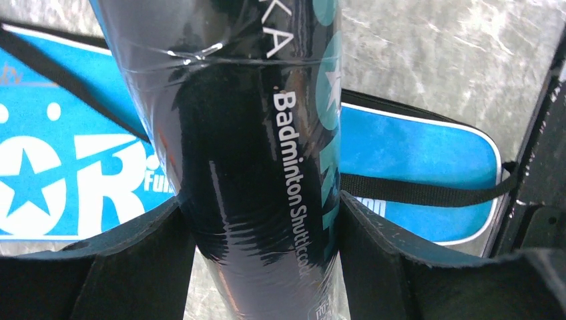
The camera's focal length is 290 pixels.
Input: How far into the scene is the spot at pixel (185, 213), counting from the camera, in millimeters? Digits only.
Output: 108
Input: Please report the distance between the lens and the spot at pixel (191, 121). In millimeters, please. Digits only.
Output: 78
Input: Based on this photo, what's the distance between the spot at pixel (137, 289) and the spot at pixel (170, 92), in millimeters? Digits only.
Output: 56
Input: Looking at this photo, is the spot at pixel (125, 43) farther from the camera than the spot at pixel (506, 190)?
Output: no
Input: Looking at this photo, would you say the spot at pixel (137, 289) is nearer to the camera than the spot at pixel (428, 49)?
Output: yes
